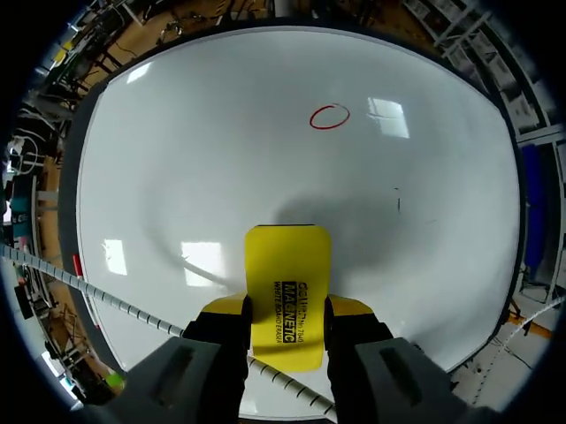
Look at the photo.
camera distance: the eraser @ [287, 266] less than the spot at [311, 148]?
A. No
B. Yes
B

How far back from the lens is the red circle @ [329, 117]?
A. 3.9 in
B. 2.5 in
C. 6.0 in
C

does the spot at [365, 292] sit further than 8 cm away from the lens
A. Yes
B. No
A

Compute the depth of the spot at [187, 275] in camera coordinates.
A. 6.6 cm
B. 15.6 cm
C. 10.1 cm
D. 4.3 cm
B

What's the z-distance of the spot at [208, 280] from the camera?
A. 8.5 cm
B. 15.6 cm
B

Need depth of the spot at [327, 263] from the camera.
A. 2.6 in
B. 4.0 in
B

